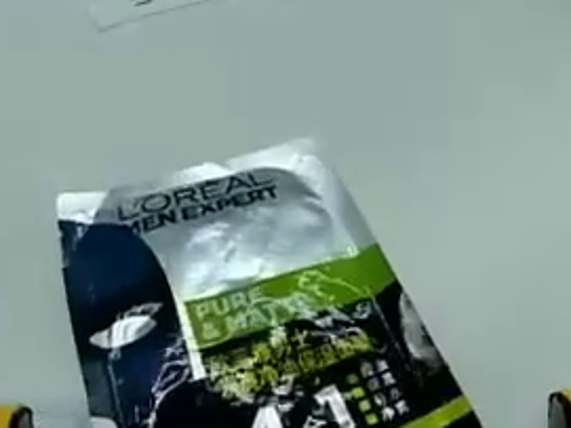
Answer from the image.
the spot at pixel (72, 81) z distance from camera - 9.4 in
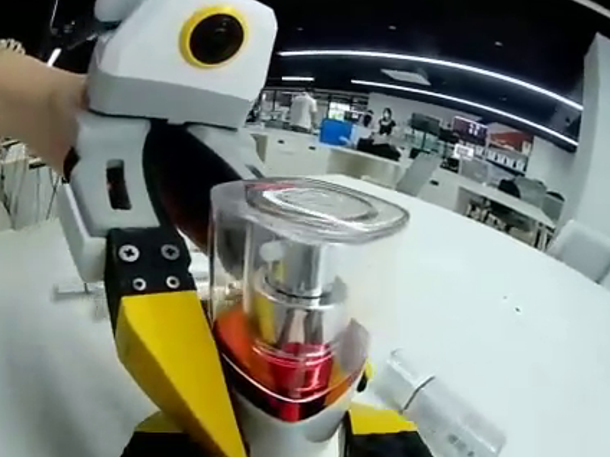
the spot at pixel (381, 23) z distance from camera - 139.8 in
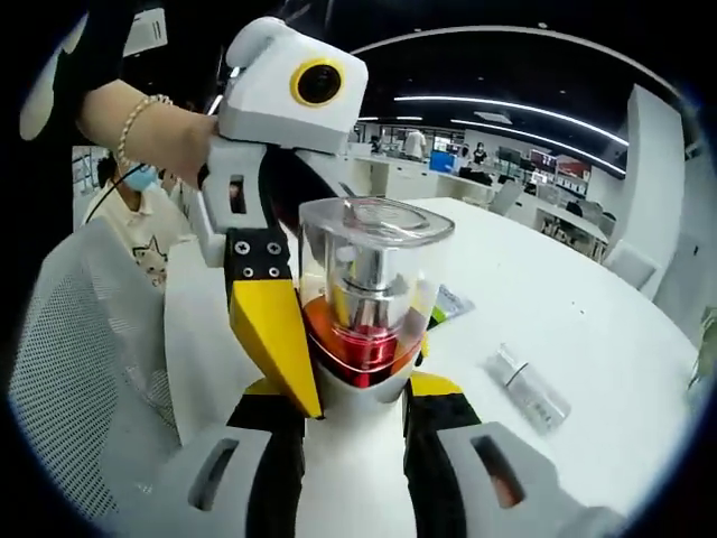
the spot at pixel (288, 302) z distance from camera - 3.0 in
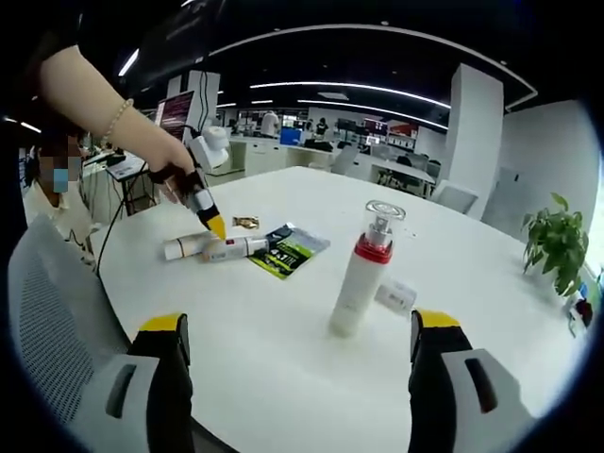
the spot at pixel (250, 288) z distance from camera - 11.4 in
